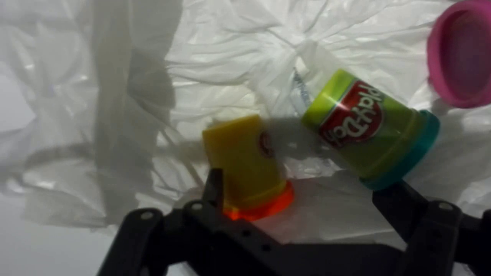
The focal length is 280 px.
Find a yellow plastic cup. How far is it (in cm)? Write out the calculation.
Location: (258, 191)
Edge pixels: (234, 120), (263, 217)
Size in the image = √((263 - 234)² + (217 - 120)²) = 101 px
Physical size ≈ 5.8 cm
Depth = focal length · physical size / size in the image = 280 · 5.8 / 101 = 16.1 cm
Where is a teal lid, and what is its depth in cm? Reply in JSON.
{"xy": [377, 184], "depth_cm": 13.9}
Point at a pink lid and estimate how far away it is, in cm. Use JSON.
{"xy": [459, 39], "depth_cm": 13.6}
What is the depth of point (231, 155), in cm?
16.1
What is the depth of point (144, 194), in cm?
20.3
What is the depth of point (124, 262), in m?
0.084
